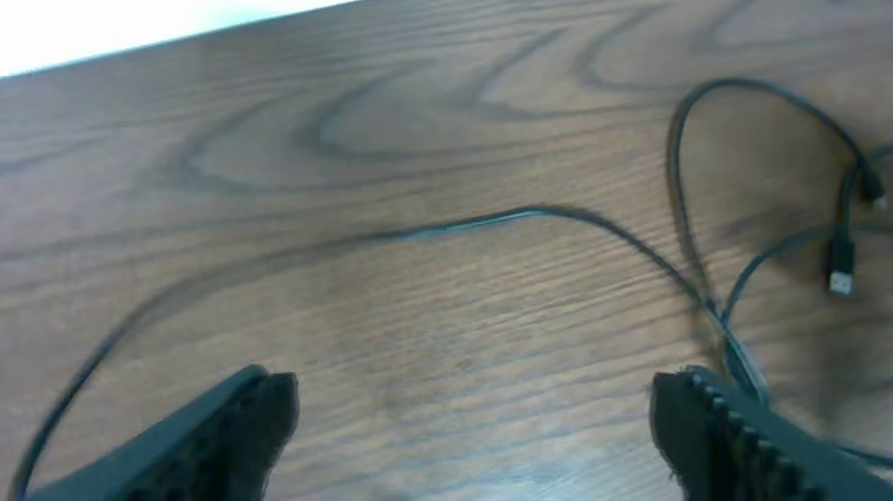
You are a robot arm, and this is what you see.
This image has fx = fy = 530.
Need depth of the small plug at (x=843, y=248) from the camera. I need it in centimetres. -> 36.4 cm.
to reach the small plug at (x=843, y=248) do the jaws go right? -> Yes.
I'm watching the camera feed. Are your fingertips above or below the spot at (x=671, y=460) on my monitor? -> Above.
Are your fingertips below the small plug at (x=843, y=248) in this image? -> Yes.
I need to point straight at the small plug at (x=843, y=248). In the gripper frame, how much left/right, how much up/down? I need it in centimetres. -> 25.8 cm right and 11.2 cm down.
